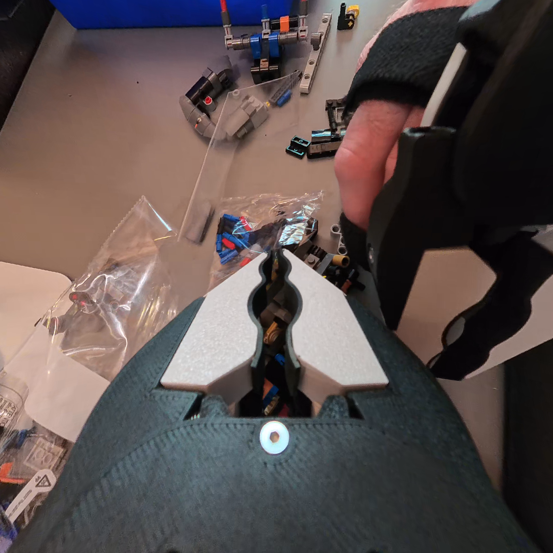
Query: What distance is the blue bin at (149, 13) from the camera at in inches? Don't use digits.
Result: ten inches
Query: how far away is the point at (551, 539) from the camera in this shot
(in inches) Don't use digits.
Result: five inches
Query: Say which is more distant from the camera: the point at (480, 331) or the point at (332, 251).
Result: the point at (332, 251)
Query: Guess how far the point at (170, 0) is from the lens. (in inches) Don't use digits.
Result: nine inches
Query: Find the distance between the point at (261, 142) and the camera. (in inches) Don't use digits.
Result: eight inches
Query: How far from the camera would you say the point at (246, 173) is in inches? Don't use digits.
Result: eight inches
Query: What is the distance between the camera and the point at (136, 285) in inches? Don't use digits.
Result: seven inches
